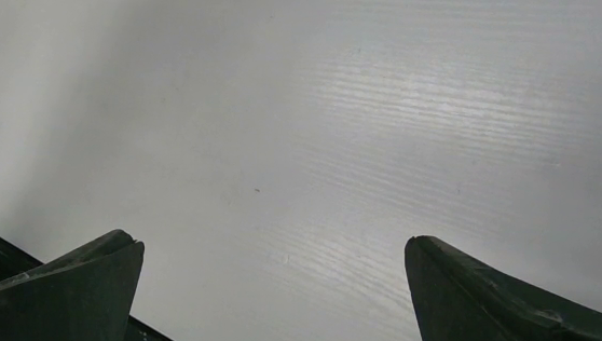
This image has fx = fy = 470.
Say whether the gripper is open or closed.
The gripper is open, with a wide gap between its fingers.

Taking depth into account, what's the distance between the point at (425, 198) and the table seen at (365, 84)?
Approximately 8.5 cm

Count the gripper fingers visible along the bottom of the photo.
Two fingers

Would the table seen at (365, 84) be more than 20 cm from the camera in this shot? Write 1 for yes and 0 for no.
1

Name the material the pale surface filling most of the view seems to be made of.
Painted or laminated wood

